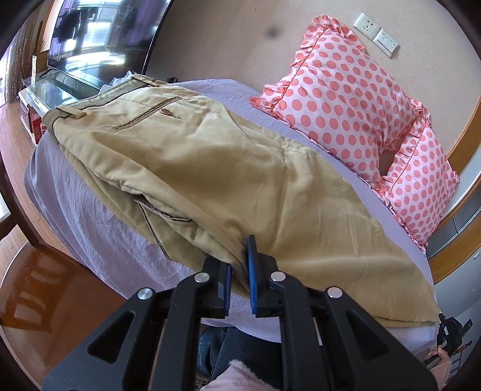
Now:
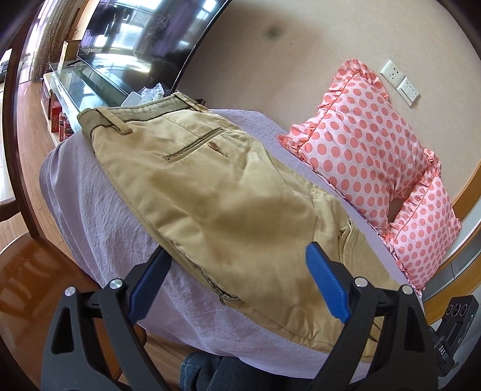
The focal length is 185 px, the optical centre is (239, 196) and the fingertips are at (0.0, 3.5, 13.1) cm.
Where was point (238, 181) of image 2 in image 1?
[186, 135]
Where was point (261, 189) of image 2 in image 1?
[213, 140]
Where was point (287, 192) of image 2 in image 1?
[247, 143]
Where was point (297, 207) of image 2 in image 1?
[260, 156]
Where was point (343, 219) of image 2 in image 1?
[322, 170]
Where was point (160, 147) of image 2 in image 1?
[111, 121]
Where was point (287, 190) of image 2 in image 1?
[247, 141]
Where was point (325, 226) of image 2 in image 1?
[296, 176]
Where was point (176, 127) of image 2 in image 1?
[130, 104]
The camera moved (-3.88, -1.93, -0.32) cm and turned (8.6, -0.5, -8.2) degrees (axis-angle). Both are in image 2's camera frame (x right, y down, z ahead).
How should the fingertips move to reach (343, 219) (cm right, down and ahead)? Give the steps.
Same point in image 1: (322, 170)
Lens distortion: too large to triangulate
Depth by eye ≈ 27.9 cm
Right of the camera ≈ 17.7 cm
Down from the camera ≈ 3.9 cm
From the fingertips = (right, down, depth) − fingertips = (17.7, 3.9, 27.9) − (0.0, 3.5, 13.1) = (17.7, 0.4, 14.8) cm
Between the fingers? no
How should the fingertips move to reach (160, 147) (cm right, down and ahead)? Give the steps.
Same point in image 1: (111, 121)
Lens distortion: too large to triangulate
Depth by eye ≈ 13.7 cm
Right of the camera ≈ -6.5 cm
Down from the camera ≈ -4.0 cm
From the fingertips = (right, down, depth) − fingertips = (-6.5, -4.0, 13.7) − (0.0, 3.5, 13.1) = (-6.5, -7.5, 0.6) cm
Between the fingers? no
